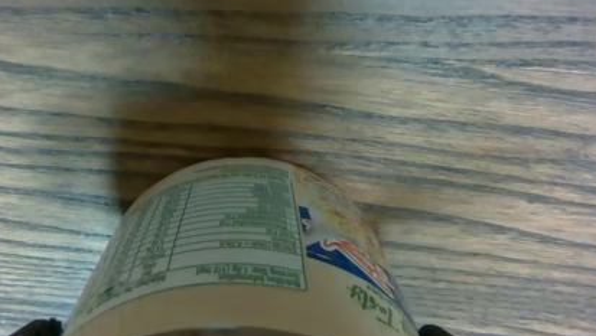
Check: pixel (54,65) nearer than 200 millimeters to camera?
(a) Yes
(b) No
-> a
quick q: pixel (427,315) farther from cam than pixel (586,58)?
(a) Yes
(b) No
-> a
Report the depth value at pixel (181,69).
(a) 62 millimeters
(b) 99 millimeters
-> b
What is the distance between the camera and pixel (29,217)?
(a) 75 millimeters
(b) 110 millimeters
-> b
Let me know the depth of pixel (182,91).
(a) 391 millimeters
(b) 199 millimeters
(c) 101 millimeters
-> c
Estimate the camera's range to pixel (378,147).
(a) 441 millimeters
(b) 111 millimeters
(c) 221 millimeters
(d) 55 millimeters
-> b
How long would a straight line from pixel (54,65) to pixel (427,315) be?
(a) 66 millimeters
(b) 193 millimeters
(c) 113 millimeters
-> c
